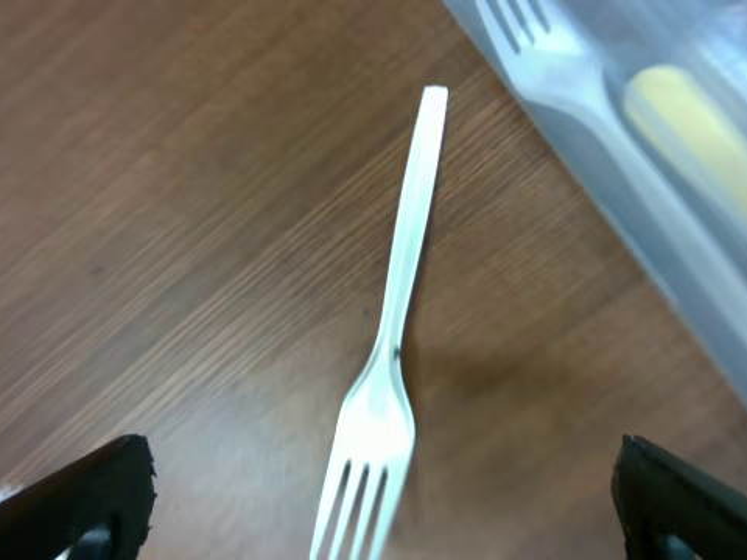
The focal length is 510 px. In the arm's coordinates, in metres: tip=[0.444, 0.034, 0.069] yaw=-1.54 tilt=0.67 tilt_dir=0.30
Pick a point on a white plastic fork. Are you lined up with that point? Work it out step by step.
White plastic fork: pixel (389, 358)
Going straight down, the gripper lands at: (429, 422)
Offset right in the picture ≈ -0.013 m
Offset up in the picture ≈ 0.021 m
Picture right, in the arm's axes = (cos(yaw), sin(yaw)) = (cos(-1.54), sin(-1.54)) = (0.031, -1.000)
Picture up, in the arm's axes = (-sin(yaw), cos(yaw)) = (1.000, 0.031)
Move = offset right * picture right + offset up * picture up = -0.013 * (0.031, -1.000) + 0.021 * (1.000, 0.031) = (0.021, 0.014) m
Target = tip + move = (0.444, 0.034) + (0.021, 0.014) = (0.465, 0.048) m
Distance to move = sqrt(0.021^2 + 0.014^2) = 0.025 m
Lined up (within 0.02 m)? 0.025 >= 0.02, so no
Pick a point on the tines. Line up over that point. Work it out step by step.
Tines: pixel (377, 504)
Going straight down, the gripper lands at: (429, 422)
Offset right in the picture ≈ -0.018 m
Offset up in the picture ≈ -0.027 m
Picture right, in the arm's axes = (cos(yaw), sin(yaw)) = (cos(-1.54), sin(-1.54)) = (0.031, -1.000)
Picture up, in the arm's axes = (-sin(yaw), cos(yaw)) = (1.000, 0.031)
Move = offset right * picture right + offset up * picture up = -0.018 * (0.031, -1.000) + (-0.027) * (1.000, 0.031) = (-0.028, 0.017) m
Target = tip + move = (0.444, 0.034) + (-0.028, 0.017) = (0.416, 0.051) m
Distance to move = sqrt((-0.028)^2 + 0.017^2) = 0.033 m
Lined up before the move (within 0.02 m)? 0.033 >= 0.02, so no
